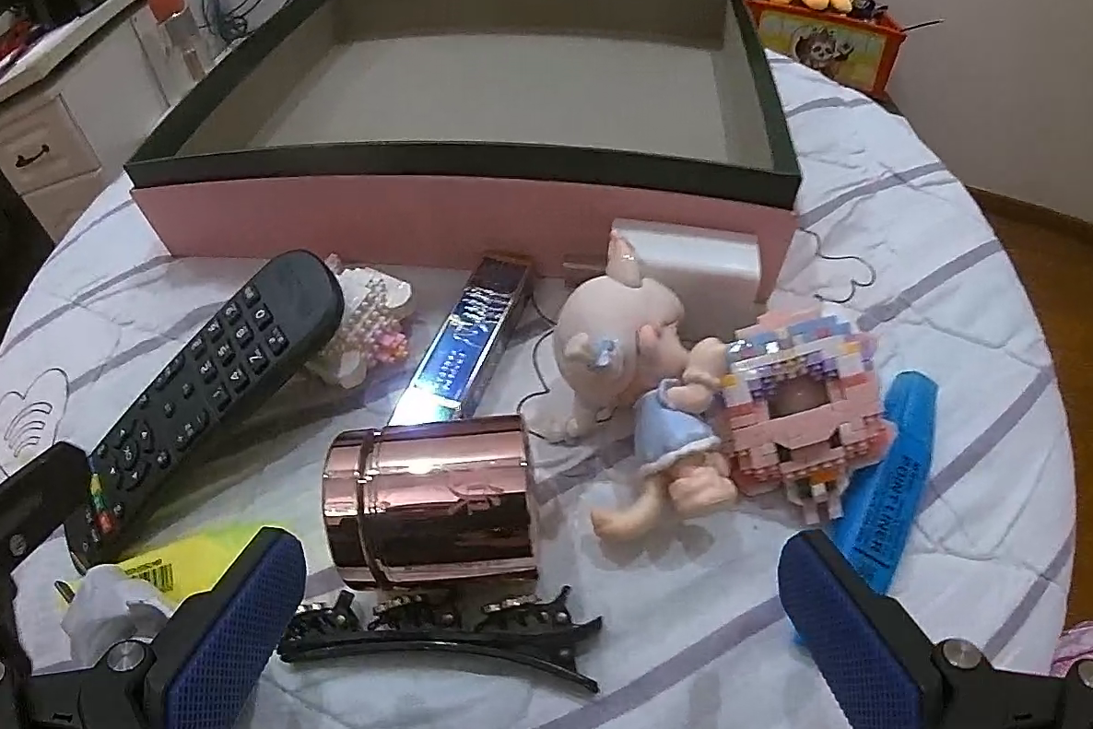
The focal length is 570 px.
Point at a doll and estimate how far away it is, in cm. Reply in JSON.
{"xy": [633, 380], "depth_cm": 15.7}
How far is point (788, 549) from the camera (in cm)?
10.6
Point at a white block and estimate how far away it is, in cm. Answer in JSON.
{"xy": [688, 260], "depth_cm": 17.2}
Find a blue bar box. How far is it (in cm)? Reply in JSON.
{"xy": [472, 334], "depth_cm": 19.1}
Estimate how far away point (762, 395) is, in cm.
16.0
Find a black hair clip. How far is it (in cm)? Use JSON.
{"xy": [449, 633], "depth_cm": 14.1}
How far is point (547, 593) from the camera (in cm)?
15.4
